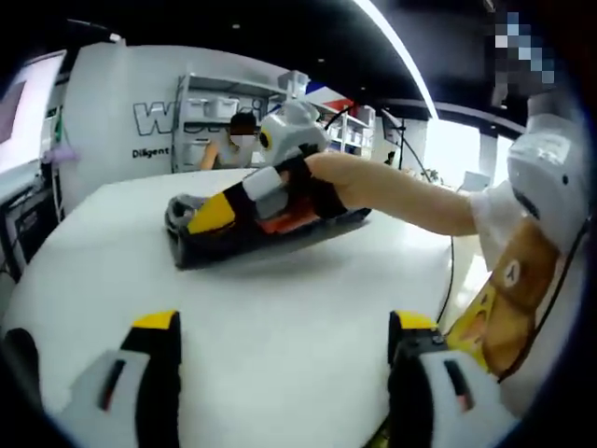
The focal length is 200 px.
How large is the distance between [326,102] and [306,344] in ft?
17.987

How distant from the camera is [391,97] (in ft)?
14.643

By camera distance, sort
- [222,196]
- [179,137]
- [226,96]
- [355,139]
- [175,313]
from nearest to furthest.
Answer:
[175,313] < [222,196] < [179,137] < [226,96] < [355,139]

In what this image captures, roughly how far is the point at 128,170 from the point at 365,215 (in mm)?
2965

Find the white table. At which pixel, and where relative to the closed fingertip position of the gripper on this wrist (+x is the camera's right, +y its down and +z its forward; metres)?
[281, 307], offset (-0.008, 0.019, 0.029)

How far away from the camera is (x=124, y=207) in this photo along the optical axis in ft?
1.161

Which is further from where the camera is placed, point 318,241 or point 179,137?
point 179,137

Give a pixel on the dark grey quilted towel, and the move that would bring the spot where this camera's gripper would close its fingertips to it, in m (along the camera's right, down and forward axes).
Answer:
[281,238], offset (-0.015, -0.030, 0.156)

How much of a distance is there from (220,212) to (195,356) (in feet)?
0.401

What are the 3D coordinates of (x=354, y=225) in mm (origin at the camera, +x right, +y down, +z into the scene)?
(116, 3, 361)

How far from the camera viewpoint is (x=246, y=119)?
1463 mm

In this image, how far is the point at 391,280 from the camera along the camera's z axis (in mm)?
196

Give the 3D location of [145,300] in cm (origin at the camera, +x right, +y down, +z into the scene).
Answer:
(-13.3, 6.8, 13.0)

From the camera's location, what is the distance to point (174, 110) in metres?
2.132

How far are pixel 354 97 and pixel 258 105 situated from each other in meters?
3.203

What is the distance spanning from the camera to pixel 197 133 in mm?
2479

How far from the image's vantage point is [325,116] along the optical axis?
416.0cm

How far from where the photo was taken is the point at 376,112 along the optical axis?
531.6 cm

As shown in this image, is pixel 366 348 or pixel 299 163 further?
pixel 299 163
